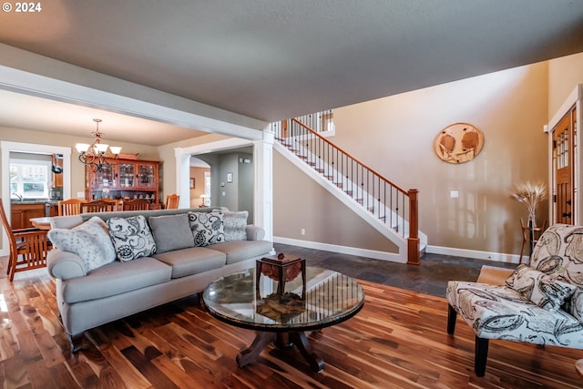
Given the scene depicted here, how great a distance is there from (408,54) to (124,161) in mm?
6400

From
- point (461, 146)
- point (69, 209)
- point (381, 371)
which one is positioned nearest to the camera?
point (381, 371)

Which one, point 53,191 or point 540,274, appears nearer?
point 540,274

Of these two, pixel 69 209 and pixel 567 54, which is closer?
pixel 567 54

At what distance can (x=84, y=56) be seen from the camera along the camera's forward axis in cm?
243

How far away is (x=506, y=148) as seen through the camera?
4.40m

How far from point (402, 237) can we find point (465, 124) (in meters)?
2.29

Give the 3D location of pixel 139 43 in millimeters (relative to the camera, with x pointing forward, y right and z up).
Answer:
(2219, -1246, 1242)

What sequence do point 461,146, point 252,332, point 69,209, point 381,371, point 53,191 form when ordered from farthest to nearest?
1. point 53,191
2. point 461,146
3. point 69,209
4. point 252,332
5. point 381,371

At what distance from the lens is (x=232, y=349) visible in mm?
1986

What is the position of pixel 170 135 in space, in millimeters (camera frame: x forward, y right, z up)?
(5750, -2570, 1261)

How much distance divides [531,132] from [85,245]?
600cm

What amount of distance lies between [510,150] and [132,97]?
5516 millimetres

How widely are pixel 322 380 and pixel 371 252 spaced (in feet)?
10.9

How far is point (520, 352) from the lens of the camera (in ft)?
6.35

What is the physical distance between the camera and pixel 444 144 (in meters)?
4.89

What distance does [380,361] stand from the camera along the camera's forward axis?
6.03ft

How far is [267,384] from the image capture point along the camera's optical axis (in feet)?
5.30

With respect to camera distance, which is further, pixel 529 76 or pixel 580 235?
pixel 529 76

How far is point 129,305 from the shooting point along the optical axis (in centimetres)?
229

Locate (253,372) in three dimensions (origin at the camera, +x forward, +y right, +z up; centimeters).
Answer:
(173, -24, -114)

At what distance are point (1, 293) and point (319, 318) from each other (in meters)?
3.72

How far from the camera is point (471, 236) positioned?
4699 mm
